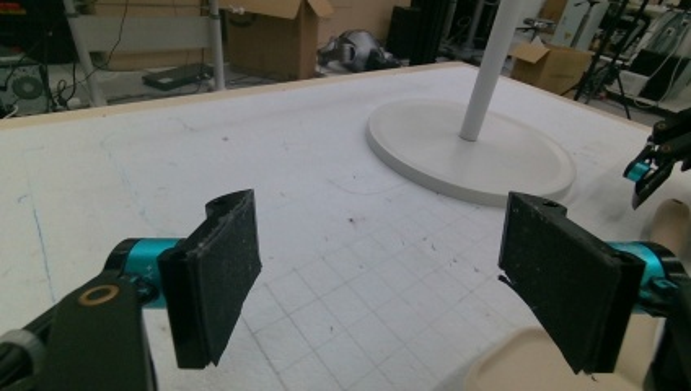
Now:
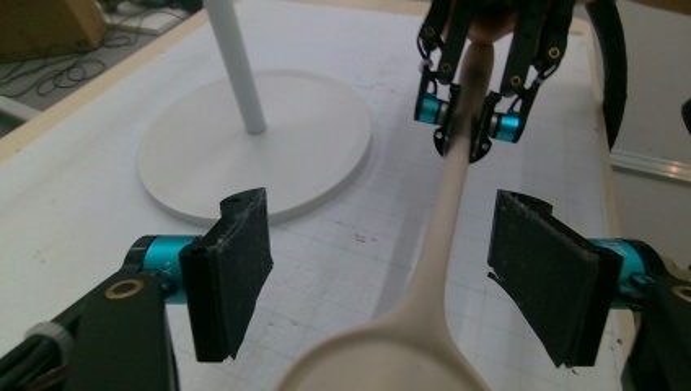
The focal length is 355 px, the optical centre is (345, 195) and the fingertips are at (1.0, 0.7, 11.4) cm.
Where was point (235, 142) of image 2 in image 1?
[448, 139]
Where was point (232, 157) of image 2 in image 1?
[443, 146]
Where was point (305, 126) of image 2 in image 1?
[511, 151]
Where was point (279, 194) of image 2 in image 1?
[479, 182]
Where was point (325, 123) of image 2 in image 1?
[530, 156]
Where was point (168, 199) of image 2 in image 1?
[389, 150]
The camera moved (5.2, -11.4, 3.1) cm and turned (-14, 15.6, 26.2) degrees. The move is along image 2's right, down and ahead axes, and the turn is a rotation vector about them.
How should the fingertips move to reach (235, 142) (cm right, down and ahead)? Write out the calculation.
Match in image 1: (448, 139)
Lens distortion: small
With the camera's turn undone = (448, 139) rotated by (14, -15.6, -26.2) degrees = (299, 30)
Shift in y = 30 − 142 = -112 px
Pixels from centre = 30 − 195 = -165 px
Depth = (focal length × move down − pixels from centre × move ahead) ÷ shift = (355 × (-11.4) − (-165) × 3.1) ÷ (-112) = (-4047 − (-511.5)) ÷ (-112) = -3535.5 ÷ (-112) = 31.6 cm
Right of the camera = (x − centre x) × depth ÷ focal length = (235 − 345) × 31.6 ÷ 355 = -9.8 cm
Down from the camera = (y − centre y) × depth ÷ focal length = (142 − 195) × 31.6 ÷ 355 = -4.7 cm
Offset = (right, down, depth) − fingertips = (-9.8, -4.7, 31.6) − (1.0, 0.7, 11.4) = (-10.8, -5.4, 20.2) cm
Between the fingers? no
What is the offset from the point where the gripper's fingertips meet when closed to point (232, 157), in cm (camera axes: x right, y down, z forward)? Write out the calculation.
Match in image 1: (443, 146)
Lens distortion: small
With the camera's turn undone = (443, 146) rotated by (14, -15.6, -26.2) degrees = (297, 39)
Shift in y = 39 − 157 = -118 px
Pixels from centre = 39 − 195 = -156 px
Depth = (focal length × move down − pixels from centre × move ahead) ÷ shift = (355 × (-11.4) − (-156) × 3.1) ÷ (-118) = (-4047 − (-483.6)) ÷ (-118) = -3563.4 ÷ (-118) = 30.2 cm
Right of the camera = (x − centre x) × depth ÷ focal length = (232 − 345) × 30.2 ÷ 355 = -9.6 cm
Down from the camera = (y − centre y) × depth ÷ focal length = (157 − 195) × 30.2 ÷ 355 = -3.2 cm
Offset = (right, down, depth) − fingertips = (-9.6, -3.2, 30.2) − (1.0, 0.7, 11.4) = (-10.6, -3.9, 18.8) cm
Between the fingers? no
